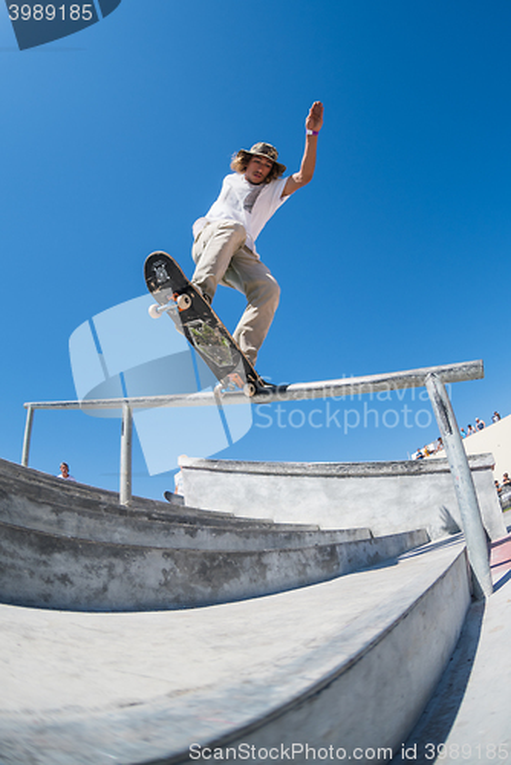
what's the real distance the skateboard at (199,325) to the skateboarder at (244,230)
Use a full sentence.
From the skateboard at (199,325) to the skateboarder at (244,230) it is 0.58 meters.

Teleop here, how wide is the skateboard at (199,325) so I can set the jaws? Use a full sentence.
The skateboard at (199,325) measures 0.19 meters across.

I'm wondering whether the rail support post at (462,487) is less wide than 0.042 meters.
No.

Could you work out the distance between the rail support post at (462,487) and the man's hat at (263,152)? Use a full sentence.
The vector from the rail support post at (462,487) to the man's hat at (263,152) has a length of 2.09 meters.

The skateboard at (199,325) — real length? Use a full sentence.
The real-world length of the skateboard at (199,325) comes to approximately 0.87 meters.

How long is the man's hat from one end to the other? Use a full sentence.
From one end to the other, the man's hat is roughly 0.27 meters.

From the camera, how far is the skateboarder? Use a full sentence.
The depth of the skateboarder is 2.56 meters.

